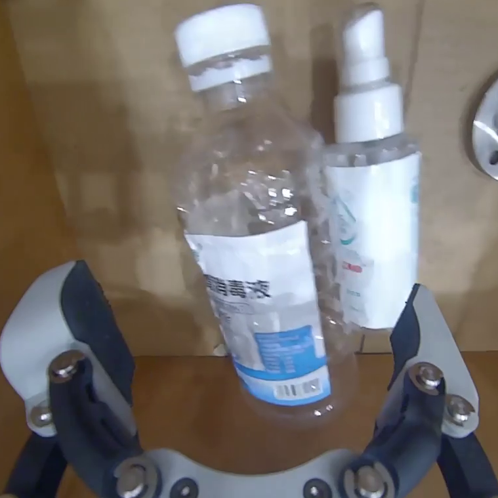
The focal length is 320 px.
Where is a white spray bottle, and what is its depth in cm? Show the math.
Location: (372, 161)
Endpoints: (373, 4), (373, 329)
Size in the image = 329 - 4 = 325 px
Real size ≈ 13.7 cm
Depth = focal length · real size / size in the image = 320 · 13.7 / 325 = 13.5 cm
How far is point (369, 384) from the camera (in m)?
0.19
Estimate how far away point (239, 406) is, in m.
0.18
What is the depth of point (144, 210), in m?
0.17
